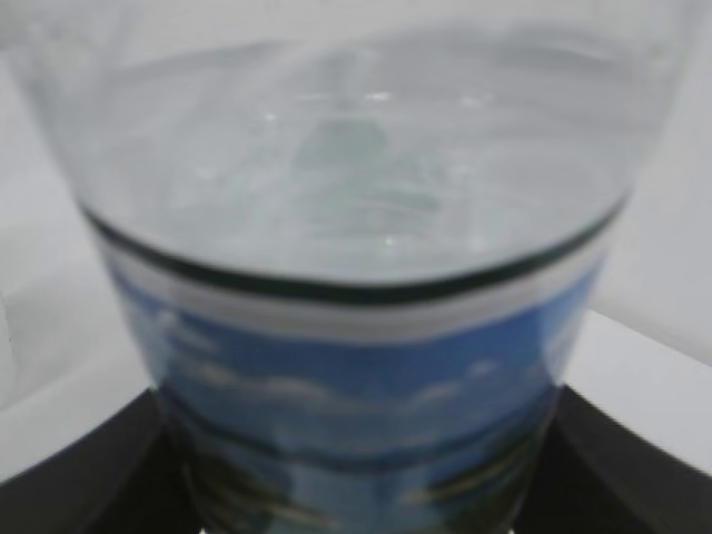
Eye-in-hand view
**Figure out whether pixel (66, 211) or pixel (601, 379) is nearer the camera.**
pixel (601, 379)

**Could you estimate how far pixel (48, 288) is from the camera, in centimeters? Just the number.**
39.4

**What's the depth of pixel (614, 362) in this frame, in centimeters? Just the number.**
38.3

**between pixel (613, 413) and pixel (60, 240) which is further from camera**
pixel (60, 240)

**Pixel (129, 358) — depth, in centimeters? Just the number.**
34.8

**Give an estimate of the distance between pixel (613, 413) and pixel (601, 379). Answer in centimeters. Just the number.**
2.7

